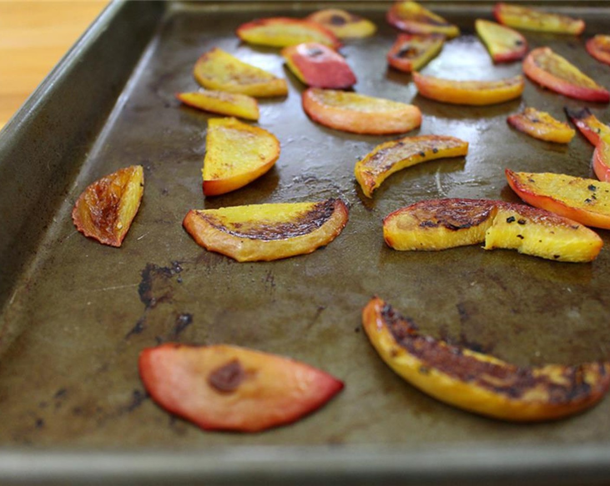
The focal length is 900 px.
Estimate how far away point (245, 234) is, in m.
0.304
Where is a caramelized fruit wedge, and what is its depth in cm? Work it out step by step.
Pixel: (489, 230)
Endpoints: (385, 219), (601, 239)
Size in pixels = √((601 − 385)² + (239 − 219)²) = 217 px
Real size ≈ 7.3 cm
Depth = focal length × real size ÷ size in pixels = 900 × 7.3 ÷ 217 = 30.3 cm
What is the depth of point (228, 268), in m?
0.299
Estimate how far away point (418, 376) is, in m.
0.252
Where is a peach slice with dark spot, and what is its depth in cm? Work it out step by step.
Pixel: (233, 385)
Endpoints: (140, 376), (338, 392)
Size in pixels = √((338 − 140)² + (392 − 376)²) = 199 px
Real size ≈ 5.6 cm
Depth = focal length × real size ÷ size in pixels = 900 × 5.6 ÷ 199 = 25.3 cm
